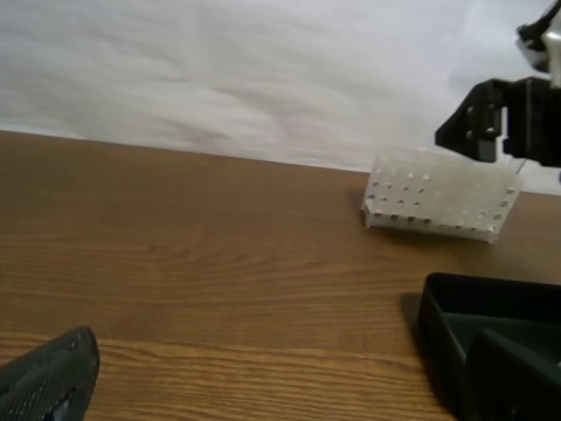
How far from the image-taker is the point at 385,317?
35.9cm

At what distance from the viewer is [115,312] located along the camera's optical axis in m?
0.32

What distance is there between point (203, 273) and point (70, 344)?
0.961 feet

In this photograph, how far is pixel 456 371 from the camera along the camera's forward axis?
0.28m

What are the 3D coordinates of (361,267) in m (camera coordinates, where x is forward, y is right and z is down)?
(0.423, 0.091, 0.063)

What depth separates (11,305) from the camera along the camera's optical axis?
0.31m

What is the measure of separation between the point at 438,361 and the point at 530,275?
0.23 m

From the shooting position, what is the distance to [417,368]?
12.28 inches

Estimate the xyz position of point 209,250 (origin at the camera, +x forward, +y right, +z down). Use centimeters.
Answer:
(41.0, -7.6, 4.4)

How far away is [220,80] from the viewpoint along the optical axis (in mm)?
572

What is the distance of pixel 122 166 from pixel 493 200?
508mm

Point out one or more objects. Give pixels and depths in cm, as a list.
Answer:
- tray (499, 287): 35.9 cm
- rack (442, 195): 47.7 cm

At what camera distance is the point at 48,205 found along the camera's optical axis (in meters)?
0.44

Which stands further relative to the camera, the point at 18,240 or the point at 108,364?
the point at 18,240

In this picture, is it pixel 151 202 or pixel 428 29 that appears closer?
pixel 151 202

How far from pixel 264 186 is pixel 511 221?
379 millimetres

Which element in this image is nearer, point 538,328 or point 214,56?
point 538,328

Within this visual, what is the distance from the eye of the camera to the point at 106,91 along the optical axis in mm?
576
